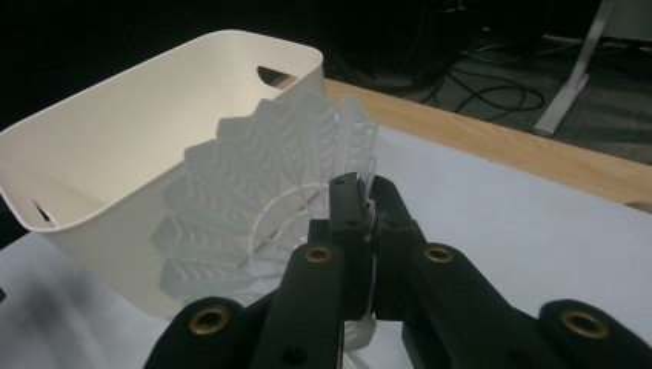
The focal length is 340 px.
Camera-to-spot at 33,239 range? Give it in m.
I'd estimate 0.40 m.
Now find how far the spot at 76,214 is from the spot at 412,29. Give it in m.
1.44 m or so.
which is nearer, the spot at 614,56 or the spot at 594,129
That's the spot at 594,129.
which of the spot at 558,100 and the spot at 76,214 does the camera see from farther away
The spot at 558,100 is the more distant one.
